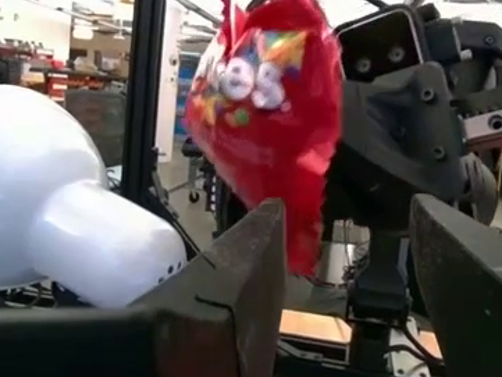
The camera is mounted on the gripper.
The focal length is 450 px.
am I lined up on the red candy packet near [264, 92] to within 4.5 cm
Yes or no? yes
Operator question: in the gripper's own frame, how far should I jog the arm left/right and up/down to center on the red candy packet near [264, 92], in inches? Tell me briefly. It's 0.8 in left and 1.1 in up.
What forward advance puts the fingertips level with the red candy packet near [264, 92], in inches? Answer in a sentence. Only counting the approach direction, the red candy packet near [264, 92] is forward of the fingertip plane by 0.4 in.
